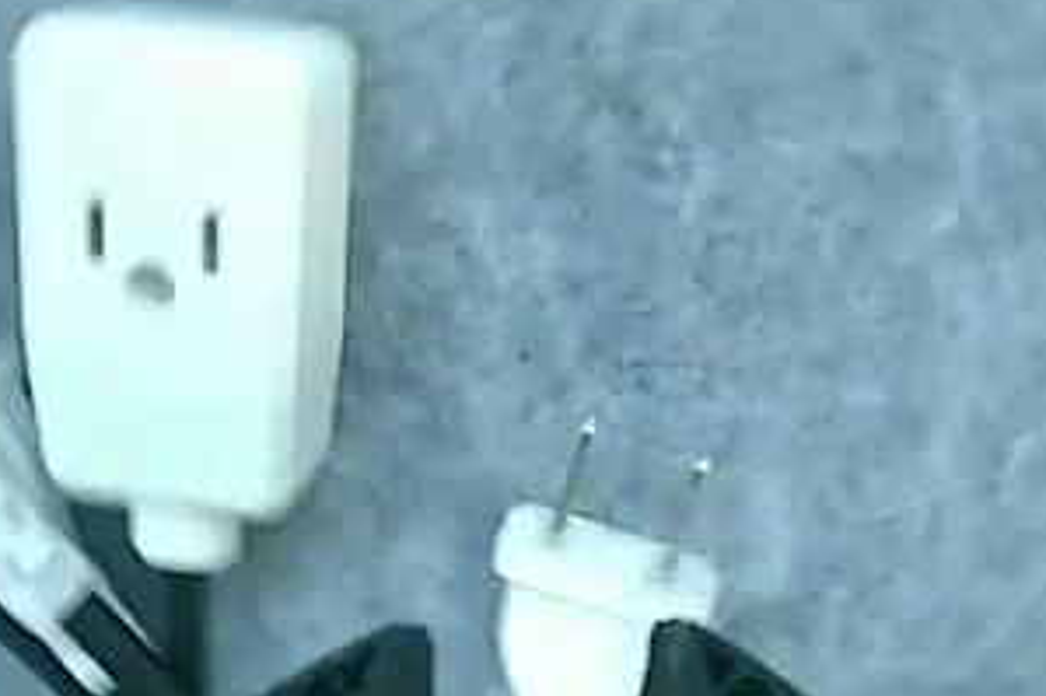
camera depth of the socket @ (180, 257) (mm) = 154
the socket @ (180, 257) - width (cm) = 3
